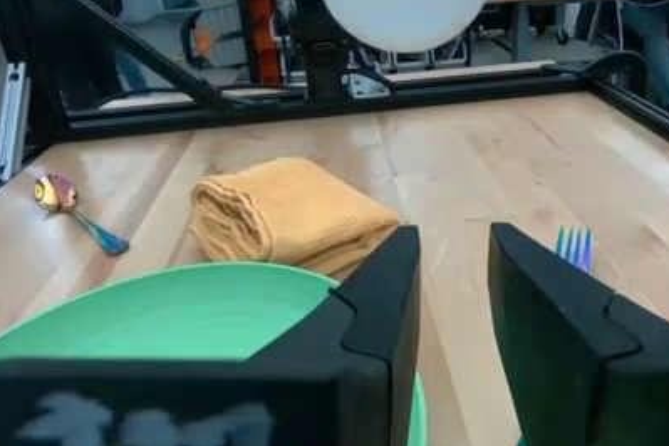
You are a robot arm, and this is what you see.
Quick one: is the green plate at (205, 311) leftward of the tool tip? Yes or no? yes
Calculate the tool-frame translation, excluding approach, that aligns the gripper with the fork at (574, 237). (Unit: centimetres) right: 11.7cm, down: 14.4cm
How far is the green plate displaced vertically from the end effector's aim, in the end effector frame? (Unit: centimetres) down: 15.3cm
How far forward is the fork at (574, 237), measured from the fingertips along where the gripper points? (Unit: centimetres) 25.6cm
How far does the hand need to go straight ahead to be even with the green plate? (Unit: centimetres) 18.0cm
